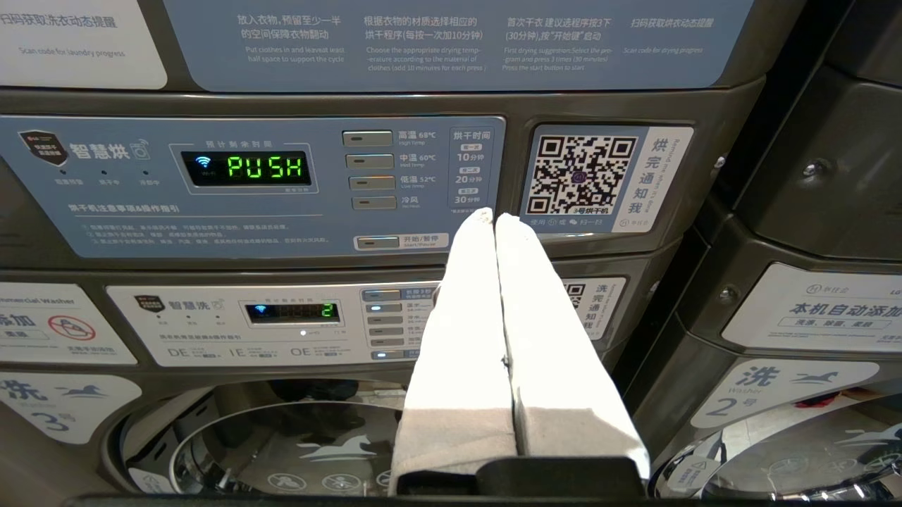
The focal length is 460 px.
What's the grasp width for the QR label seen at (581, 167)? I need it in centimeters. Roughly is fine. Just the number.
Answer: 6
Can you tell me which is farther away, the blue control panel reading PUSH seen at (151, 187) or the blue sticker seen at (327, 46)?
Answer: blue control panel reading PUSH
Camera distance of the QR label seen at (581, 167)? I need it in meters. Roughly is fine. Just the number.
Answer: 0.29
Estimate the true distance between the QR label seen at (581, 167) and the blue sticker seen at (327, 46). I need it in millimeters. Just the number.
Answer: 165
